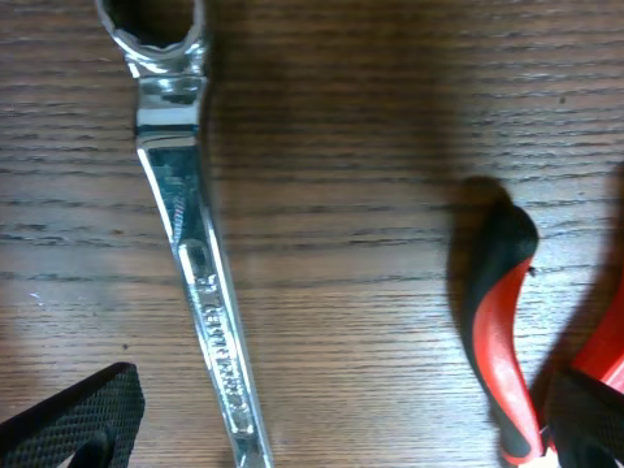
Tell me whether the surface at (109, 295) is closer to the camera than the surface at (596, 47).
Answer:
No.
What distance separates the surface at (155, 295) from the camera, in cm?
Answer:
11.1
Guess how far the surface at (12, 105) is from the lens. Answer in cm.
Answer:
9.0
